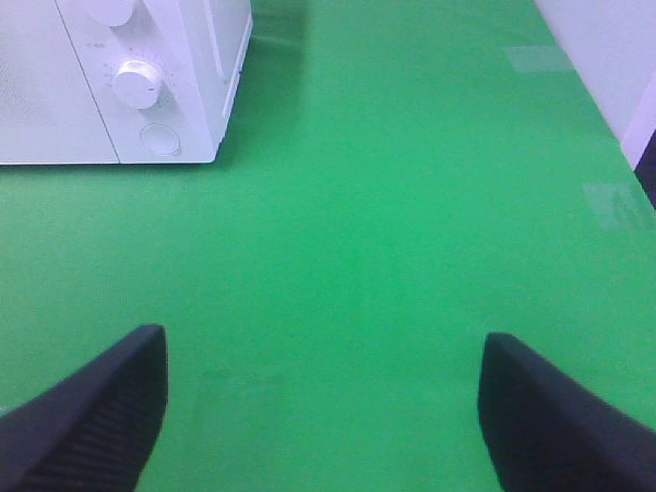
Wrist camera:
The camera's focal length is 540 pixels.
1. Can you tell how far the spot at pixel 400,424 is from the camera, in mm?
The camera is 363 mm from the spot at pixel 400,424.
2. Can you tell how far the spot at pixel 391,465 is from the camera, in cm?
The camera is 34.7 cm from the spot at pixel 391,465.
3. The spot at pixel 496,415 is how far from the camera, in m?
0.114 m or so.
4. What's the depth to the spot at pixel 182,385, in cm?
I'd estimate 38.6 cm.
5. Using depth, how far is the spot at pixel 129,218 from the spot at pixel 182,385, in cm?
Roughly 17.8 cm in a straight line.
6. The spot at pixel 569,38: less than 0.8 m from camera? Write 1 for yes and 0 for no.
1
